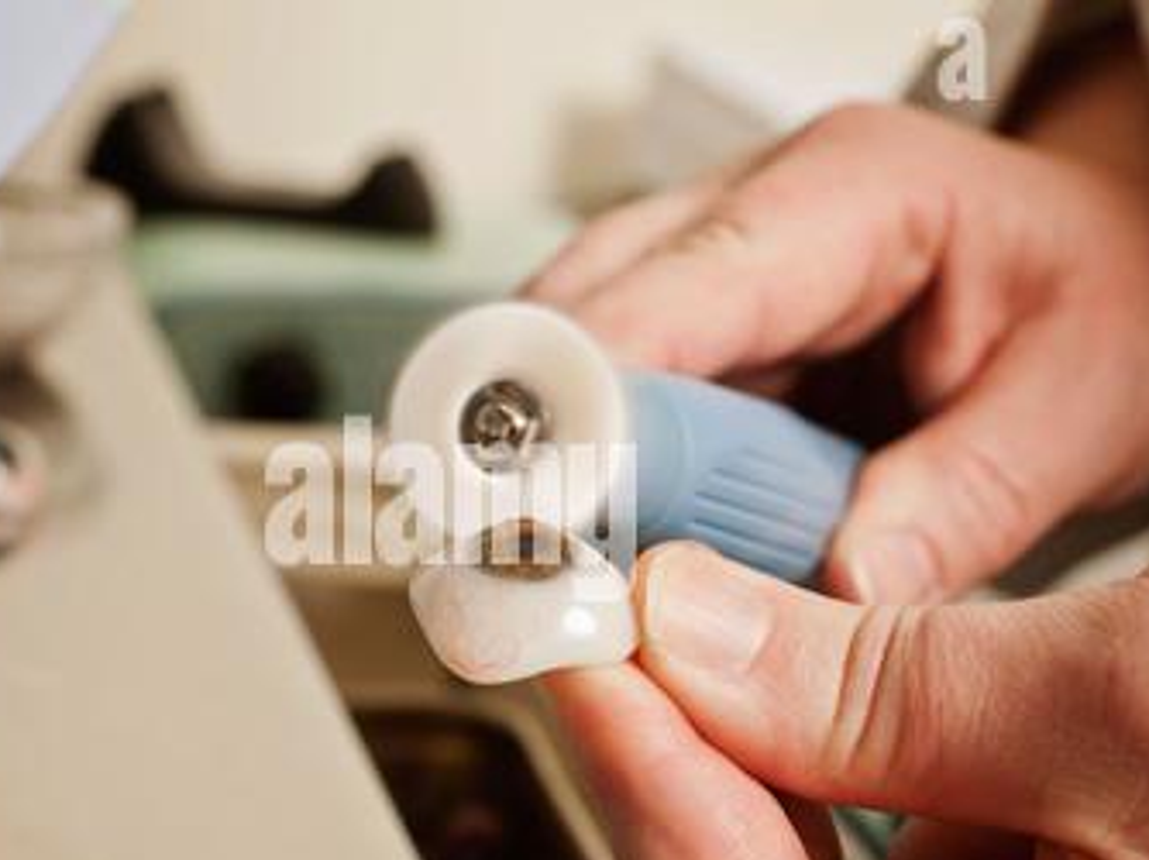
Edge to edge, the white polishing cone spans 27 millimetres.
Measured end to end, the white eye shell at [524, 614] is approximately 24 millimetres.
